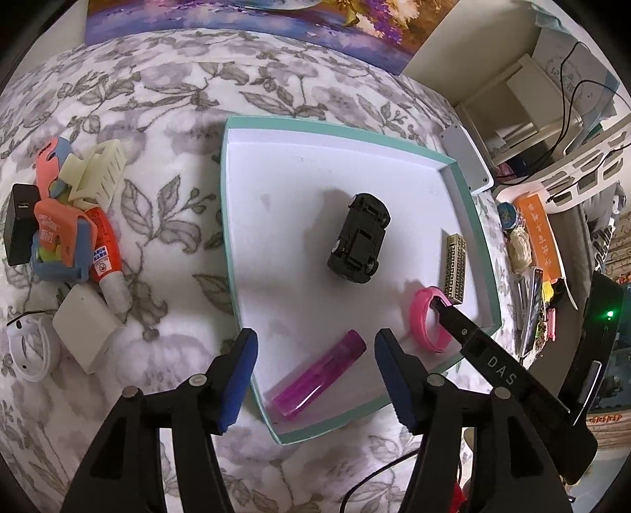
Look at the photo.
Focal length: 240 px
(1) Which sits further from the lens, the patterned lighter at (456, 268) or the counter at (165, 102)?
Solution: patterned lighter
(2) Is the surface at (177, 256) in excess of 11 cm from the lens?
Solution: Yes.
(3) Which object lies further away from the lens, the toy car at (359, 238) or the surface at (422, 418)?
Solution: toy car at (359, 238)
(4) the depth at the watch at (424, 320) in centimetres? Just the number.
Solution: 19.5
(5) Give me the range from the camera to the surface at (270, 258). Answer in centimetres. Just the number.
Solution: 17.0
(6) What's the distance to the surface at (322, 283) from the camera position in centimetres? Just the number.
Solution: 18.2
